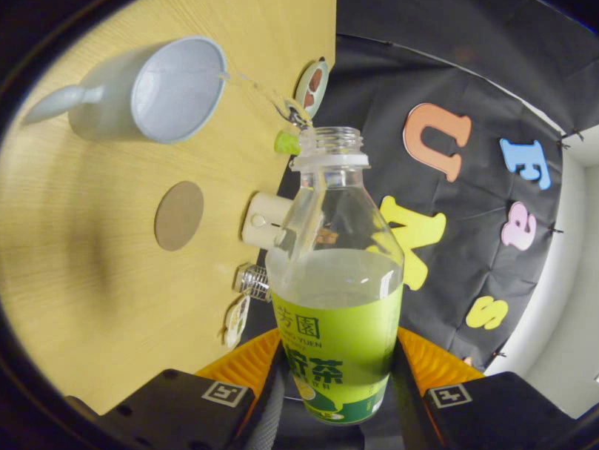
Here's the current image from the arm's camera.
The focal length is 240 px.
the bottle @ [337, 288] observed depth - 0.087 m
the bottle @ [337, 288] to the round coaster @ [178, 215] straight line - 0.362 m
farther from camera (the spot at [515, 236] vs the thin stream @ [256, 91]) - the spot at [515, 236]
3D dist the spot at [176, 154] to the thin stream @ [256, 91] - 0.261 m
